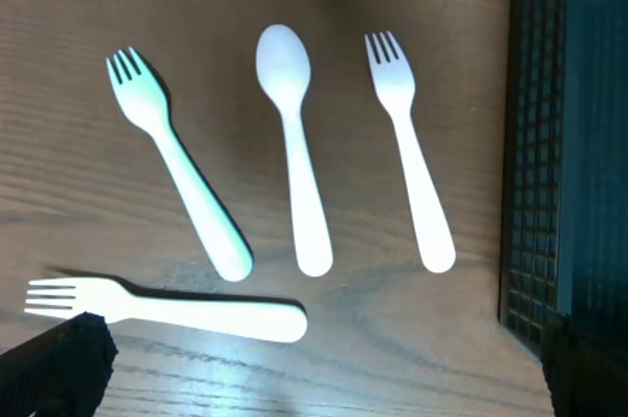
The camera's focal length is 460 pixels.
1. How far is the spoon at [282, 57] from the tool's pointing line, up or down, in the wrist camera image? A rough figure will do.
up: 13 millimetres
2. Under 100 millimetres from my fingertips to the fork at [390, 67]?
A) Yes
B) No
B
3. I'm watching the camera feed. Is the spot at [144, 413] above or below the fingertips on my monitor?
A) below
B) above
A
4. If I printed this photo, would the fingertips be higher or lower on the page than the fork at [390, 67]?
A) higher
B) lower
B
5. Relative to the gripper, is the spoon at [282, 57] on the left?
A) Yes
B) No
A
